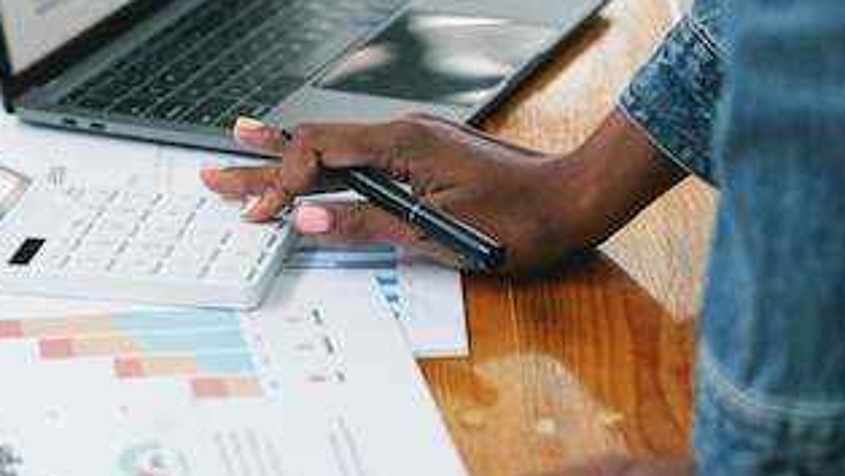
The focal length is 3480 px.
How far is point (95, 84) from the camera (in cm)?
167.6
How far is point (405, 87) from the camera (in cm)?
171.0
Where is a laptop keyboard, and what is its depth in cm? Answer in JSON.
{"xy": [254, 41], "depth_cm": 176.8}
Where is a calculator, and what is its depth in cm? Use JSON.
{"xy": [95, 240], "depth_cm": 149.8}
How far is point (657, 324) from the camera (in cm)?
148.5
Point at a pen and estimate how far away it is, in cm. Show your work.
Position in the image: (421, 216)
Edge pixels: (281, 133), (501, 264)
Apparent size = √((501 − 281)² + (264 − 133)²) = 256 px
Real size ≈ 11.1 cm
Depth = focal length × real size / apparent size = 3480 × 11.1 / 256 = 150.9 cm
